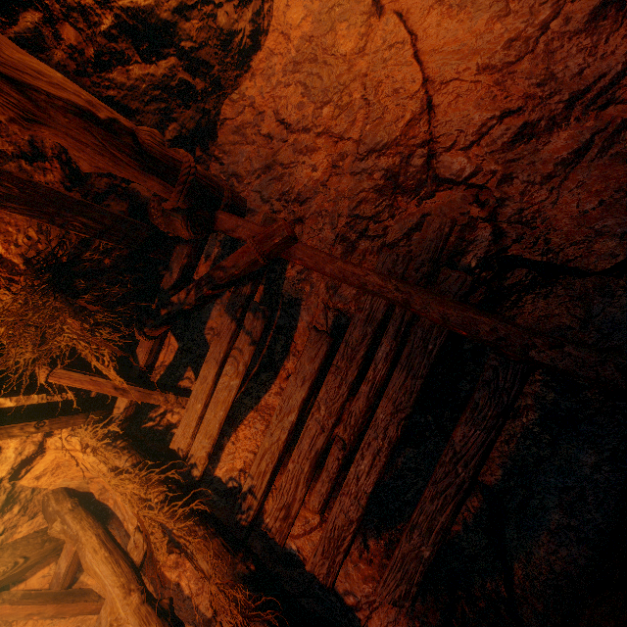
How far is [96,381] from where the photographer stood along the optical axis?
304 cm

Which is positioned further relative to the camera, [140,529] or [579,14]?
[140,529]

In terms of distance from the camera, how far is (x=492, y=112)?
2514 millimetres

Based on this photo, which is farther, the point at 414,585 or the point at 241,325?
the point at 241,325

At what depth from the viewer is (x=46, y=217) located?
2381 mm

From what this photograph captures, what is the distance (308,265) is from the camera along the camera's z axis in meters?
2.54

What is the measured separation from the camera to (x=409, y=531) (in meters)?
2.24

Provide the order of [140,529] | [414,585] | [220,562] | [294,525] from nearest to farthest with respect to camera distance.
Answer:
[414,585], [220,562], [294,525], [140,529]

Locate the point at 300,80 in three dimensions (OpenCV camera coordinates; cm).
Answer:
(-14, -254, 343)

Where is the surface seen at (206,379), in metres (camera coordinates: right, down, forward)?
(-1.10, 0.68, 3.22)

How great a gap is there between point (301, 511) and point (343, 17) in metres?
4.89

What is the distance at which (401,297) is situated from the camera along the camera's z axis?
2.19 m

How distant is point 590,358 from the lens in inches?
67.4

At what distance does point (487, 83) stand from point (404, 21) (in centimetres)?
129

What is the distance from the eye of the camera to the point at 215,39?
3217 millimetres

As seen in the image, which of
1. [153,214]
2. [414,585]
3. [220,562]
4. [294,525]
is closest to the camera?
[414,585]

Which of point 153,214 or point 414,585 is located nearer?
point 414,585

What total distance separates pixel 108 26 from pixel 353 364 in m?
3.26

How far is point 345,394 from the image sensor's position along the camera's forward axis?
102 inches

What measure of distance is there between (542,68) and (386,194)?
4.96 feet

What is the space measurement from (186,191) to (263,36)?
2.31m

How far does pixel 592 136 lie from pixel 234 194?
305 centimetres

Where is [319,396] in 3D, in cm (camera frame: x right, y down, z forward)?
(5, 71, 267)
